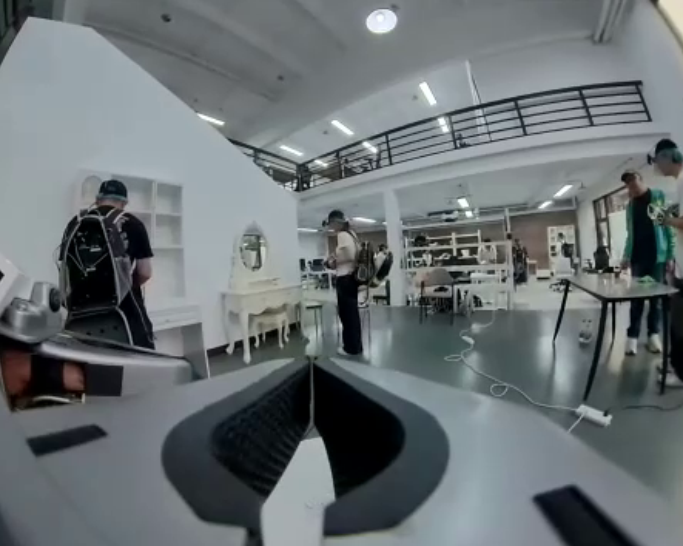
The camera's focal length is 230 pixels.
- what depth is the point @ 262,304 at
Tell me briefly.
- Close to 2.62 m.
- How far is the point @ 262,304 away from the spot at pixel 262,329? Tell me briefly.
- approx 0.51 m
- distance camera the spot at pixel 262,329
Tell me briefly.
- Maybe 2.94 m.
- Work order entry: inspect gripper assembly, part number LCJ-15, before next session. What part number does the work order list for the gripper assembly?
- LCJ-15
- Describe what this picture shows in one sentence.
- A wide-angle view over a gripper shows a large indoor workspace with a railed upper level, where several people stand among furniture and equipment.
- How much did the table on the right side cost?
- Can't tell from the photo.
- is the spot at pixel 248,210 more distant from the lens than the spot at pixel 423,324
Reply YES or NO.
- NO
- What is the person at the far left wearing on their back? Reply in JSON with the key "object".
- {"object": "backpack"}
